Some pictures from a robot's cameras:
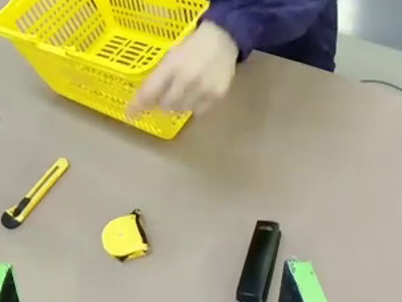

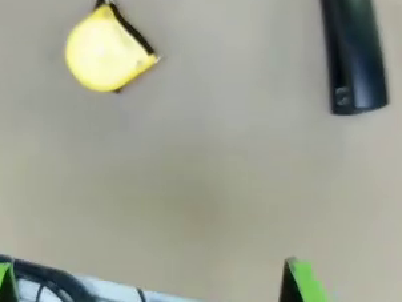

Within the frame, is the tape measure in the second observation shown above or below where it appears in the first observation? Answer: above
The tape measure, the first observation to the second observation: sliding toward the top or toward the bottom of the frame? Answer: toward the top
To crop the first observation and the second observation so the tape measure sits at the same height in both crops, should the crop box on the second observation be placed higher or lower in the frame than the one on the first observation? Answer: higher
